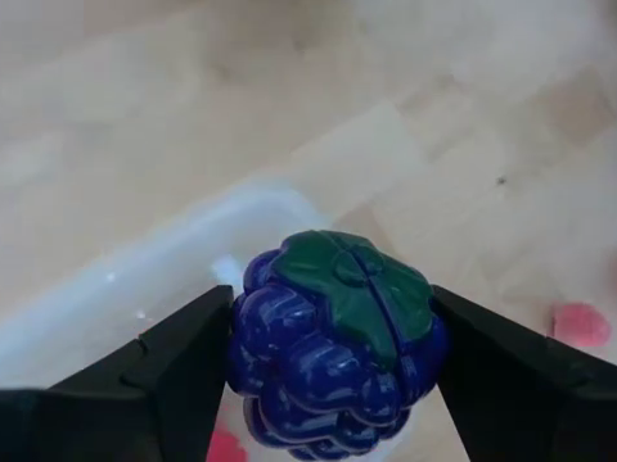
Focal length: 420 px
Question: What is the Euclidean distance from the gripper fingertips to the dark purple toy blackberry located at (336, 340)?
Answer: Distance is 0.033 metres.

